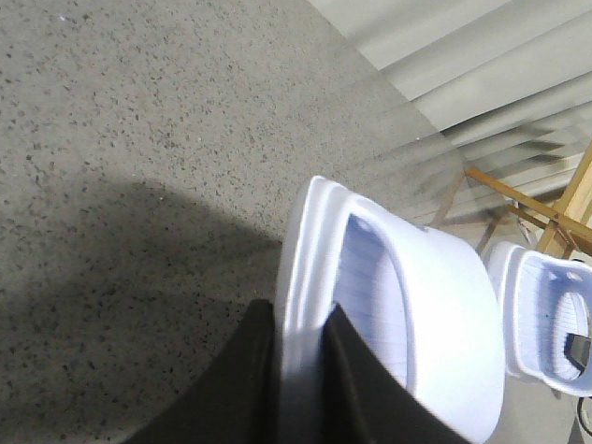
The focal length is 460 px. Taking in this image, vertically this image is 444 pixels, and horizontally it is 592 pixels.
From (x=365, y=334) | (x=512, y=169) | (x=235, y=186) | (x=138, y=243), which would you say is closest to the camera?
(x=365, y=334)

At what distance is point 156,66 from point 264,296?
0.145 meters

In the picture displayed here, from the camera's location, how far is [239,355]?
8.7cm

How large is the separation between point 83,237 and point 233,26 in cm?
21.4

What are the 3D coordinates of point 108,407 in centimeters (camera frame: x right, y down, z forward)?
(-7.0, 6.9, 17.6)

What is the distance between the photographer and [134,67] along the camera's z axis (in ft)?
0.783

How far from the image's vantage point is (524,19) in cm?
59.1

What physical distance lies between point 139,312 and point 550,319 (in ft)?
1.146

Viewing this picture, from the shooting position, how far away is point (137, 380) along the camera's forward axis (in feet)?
0.623

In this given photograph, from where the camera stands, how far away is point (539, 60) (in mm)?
705

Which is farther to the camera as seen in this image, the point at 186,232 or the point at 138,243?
the point at 186,232

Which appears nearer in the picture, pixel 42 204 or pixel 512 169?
pixel 42 204

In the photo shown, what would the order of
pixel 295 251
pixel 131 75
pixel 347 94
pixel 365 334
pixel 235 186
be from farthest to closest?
1. pixel 347 94
2. pixel 235 186
3. pixel 131 75
4. pixel 365 334
5. pixel 295 251

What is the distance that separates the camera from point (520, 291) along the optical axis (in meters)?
0.377

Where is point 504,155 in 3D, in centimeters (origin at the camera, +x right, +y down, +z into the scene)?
(48.2, -15.4, 106.8)

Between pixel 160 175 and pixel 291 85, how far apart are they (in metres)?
0.194

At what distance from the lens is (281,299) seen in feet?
0.332

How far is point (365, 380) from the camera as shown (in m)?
0.080

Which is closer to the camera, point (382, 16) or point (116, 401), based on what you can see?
point (116, 401)

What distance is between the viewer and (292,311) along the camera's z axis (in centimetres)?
9.8

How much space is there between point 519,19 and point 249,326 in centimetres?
64.1

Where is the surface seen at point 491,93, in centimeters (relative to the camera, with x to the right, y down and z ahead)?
(32.9, -21.8, 77.5)

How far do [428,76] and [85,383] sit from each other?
2.088 feet
